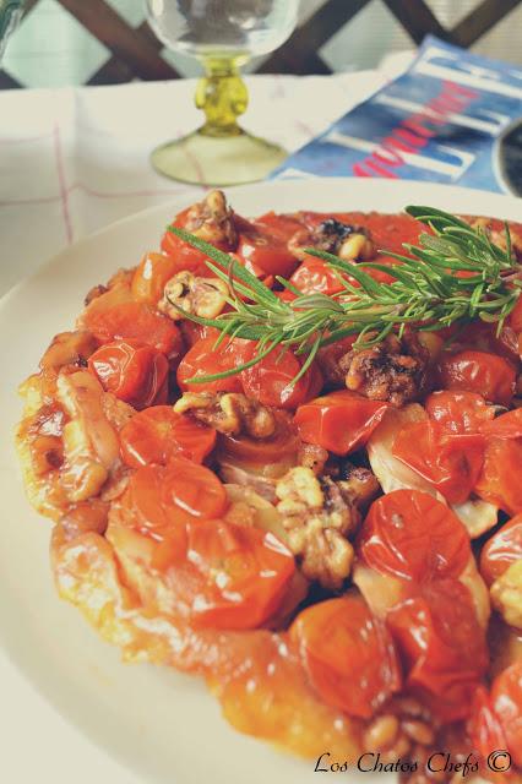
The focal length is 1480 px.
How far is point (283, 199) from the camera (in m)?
0.549
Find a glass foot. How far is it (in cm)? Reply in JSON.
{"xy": [217, 158], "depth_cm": 63.2}
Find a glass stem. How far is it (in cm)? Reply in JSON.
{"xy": [222, 96], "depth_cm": 63.7}
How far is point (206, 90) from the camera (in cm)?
63.4
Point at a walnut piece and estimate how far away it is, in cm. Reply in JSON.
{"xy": [317, 524], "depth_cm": 41.0}
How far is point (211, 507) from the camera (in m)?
0.409
